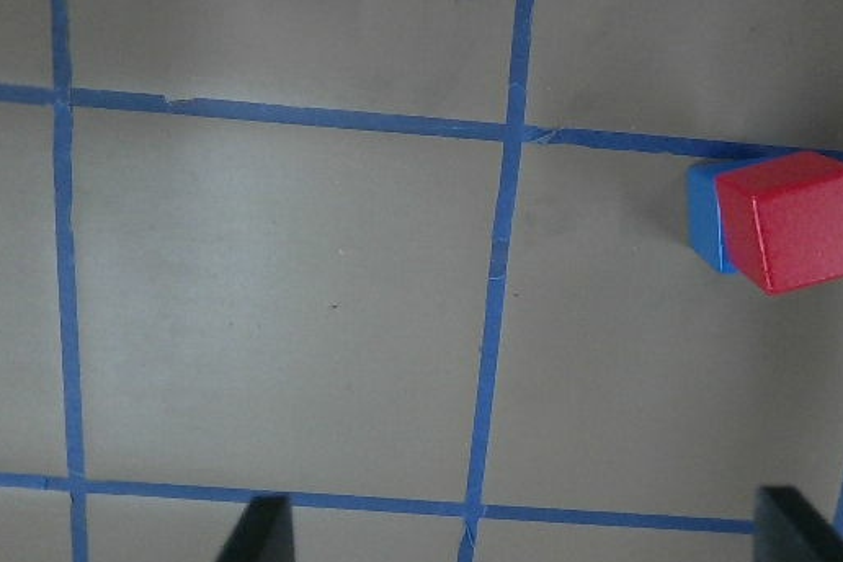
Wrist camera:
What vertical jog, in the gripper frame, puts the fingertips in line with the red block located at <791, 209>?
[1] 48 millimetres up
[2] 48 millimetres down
1
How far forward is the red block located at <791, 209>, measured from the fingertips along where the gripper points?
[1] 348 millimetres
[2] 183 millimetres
2
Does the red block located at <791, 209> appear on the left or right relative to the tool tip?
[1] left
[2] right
2
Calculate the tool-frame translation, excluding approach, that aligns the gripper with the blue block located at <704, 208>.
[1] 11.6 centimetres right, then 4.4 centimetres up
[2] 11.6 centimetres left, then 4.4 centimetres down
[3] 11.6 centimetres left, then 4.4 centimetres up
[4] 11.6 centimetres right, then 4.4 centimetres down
1
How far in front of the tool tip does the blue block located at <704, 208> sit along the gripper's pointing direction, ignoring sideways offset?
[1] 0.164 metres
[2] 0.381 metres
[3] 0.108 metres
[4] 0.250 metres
4
